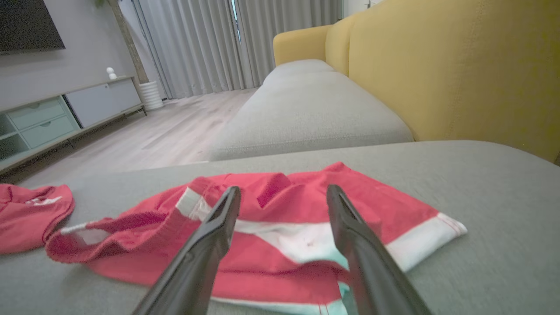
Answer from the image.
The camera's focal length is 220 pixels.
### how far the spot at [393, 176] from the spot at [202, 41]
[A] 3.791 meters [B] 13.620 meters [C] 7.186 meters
[A]

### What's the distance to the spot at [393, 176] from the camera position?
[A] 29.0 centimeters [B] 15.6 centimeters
[A]

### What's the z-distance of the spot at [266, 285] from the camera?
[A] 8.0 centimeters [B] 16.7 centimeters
[B]

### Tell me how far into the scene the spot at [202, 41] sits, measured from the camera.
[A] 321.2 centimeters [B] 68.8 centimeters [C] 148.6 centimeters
[A]

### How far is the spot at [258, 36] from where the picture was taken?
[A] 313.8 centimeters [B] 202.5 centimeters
[A]

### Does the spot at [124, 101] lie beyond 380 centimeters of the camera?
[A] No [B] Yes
[A]

